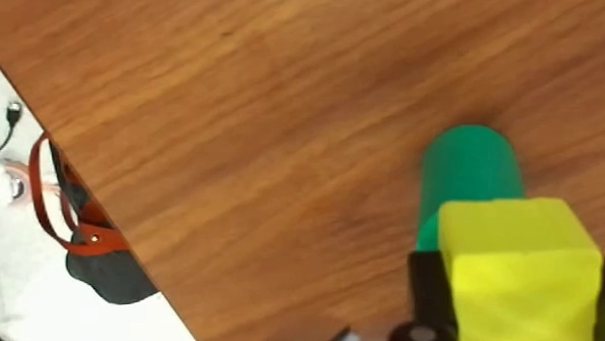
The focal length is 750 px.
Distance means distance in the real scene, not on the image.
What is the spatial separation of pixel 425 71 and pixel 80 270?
72.1 cm

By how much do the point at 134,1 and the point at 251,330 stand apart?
0.381 ft

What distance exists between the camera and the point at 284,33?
0.227 meters

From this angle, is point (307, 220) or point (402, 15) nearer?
point (402, 15)

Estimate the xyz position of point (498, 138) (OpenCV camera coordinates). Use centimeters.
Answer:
(5.9, -1.0, 22.0)

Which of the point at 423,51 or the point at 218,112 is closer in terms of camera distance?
the point at 423,51

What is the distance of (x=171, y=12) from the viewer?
232 mm

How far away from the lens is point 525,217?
6.16 inches

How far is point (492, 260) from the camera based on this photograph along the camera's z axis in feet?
0.460

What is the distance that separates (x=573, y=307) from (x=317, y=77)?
0.115 m

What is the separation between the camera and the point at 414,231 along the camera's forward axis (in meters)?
0.241

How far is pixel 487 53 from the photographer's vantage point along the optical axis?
0.216 m

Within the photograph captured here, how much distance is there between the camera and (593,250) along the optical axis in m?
0.139

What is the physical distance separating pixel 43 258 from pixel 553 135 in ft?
3.533

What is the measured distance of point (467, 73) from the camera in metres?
0.220

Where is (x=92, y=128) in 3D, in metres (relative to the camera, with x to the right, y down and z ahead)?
(-0.067, -0.013, 0.252)

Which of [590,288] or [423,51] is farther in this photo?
[423,51]

